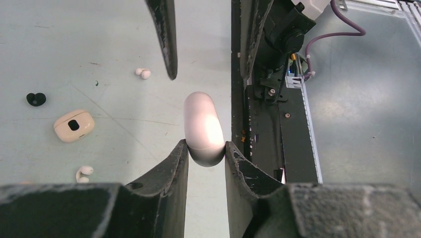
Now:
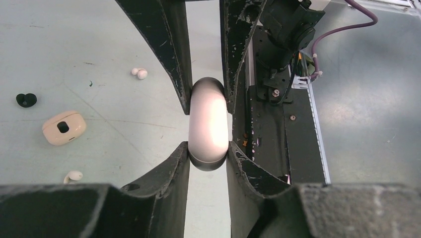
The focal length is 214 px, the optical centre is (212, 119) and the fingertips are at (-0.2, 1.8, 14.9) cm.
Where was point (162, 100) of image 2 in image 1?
[165, 99]
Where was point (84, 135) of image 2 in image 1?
[93, 132]
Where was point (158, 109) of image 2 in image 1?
[161, 107]
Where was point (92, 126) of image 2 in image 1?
[100, 123]
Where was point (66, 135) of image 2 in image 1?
[76, 133]
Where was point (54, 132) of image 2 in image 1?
[65, 130]
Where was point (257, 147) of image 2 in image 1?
[255, 143]
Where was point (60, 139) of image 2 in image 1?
[71, 136]
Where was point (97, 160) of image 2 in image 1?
[106, 156]
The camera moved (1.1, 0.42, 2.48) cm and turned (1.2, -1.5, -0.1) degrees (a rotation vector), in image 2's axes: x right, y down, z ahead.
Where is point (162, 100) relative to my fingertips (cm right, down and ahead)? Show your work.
Same point in image 1: (165, 99)
Lens distortion: small
With the camera's turn undone = (165, 99) rotated by (-1.2, 1.5, 0.1) degrees = (171, 104)
Disparity in x = 171 − 162 = 9 px, too small to triangulate
Depth by eye ≈ 37.3 cm
Right of the camera = (x − centre x) × depth ÷ focal length = (162 − 212) × 37.3 ÷ 214 = -8.7 cm
Down from the camera = (y − centre y) × depth ÷ focal length = (100 − 119) × 37.3 ÷ 214 = -3.3 cm
From the fingertips = (right, down, depth) − fingertips = (-8.7, -3.3, 37.3) − (-0.2, 1.8, 14.9) = (-8.5, -5.1, 22.4) cm
Between the fingers? no
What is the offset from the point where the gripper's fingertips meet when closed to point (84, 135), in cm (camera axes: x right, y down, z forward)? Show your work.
Same point in image 1: (93, 132)
Lens distortion: small
With the camera's turn undone = (93, 132) rotated by (-1.2, 1.5, 0.1) degrees = (100, 136)
Disparity in x = 100 − 84 = 16 px
Pixels from centre = 100 − 212 = -112 px
Depth = (focal length × move right − pixels from centre × move ahead) ÷ disparity = (214 × 1.1 − (-112) × 2.48) ÷ 16 = (235.4 − (-277.76)) ÷ 16 = 513.16 ÷ 16 = 32.1 cm
Right of the camera = (x − centre x) × depth ÷ focal length = (84 − 212) × 32.1 ÷ 214 = -19.2 cm
Down from the camera = (y − centre y) × depth ÷ focal length = (135 − 119) × 32.1 ÷ 214 = 2.4 cm
From the fingertips = (right, down, depth) − fingertips = (-19.2, 2.4, 32.1) − (-0.2, 1.8, 14.9) = (-19.0, 0.6, 17.2) cm
Between the fingers? no
